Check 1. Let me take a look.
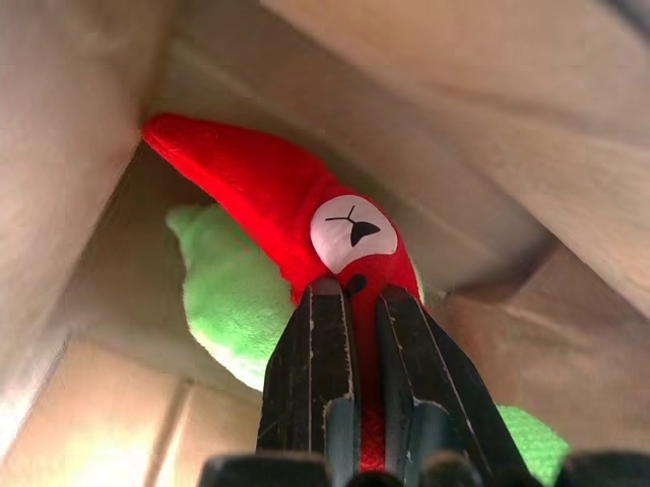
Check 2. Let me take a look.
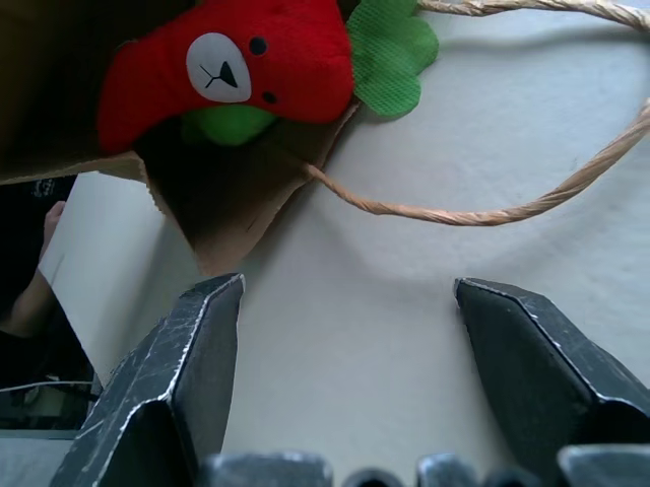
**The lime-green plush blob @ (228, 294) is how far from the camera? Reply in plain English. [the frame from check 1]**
Relative to the camera, the lime-green plush blob @ (228, 294) sits at a depth of 138 millimetres.

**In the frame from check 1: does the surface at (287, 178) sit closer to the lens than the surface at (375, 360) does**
No

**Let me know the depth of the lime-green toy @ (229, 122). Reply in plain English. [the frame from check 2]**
The camera sees the lime-green toy @ (229, 122) at a depth of 161 millimetres.

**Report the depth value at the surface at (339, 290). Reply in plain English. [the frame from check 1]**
The surface at (339, 290) appears at a camera distance of 86 millimetres.

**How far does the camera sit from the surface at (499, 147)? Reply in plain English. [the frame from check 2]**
The range from the camera to the surface at (499, 147) is 111 millimetres.

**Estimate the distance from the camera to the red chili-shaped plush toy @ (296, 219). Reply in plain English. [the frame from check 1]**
Seen from the camera, the red chili-shaped plush toy @ (296, 219) lies at a depth of 118 millimetres.

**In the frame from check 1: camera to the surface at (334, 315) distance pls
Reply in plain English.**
The estimated depth of the surface at (334, 315) from the camera is 76 millimetres.

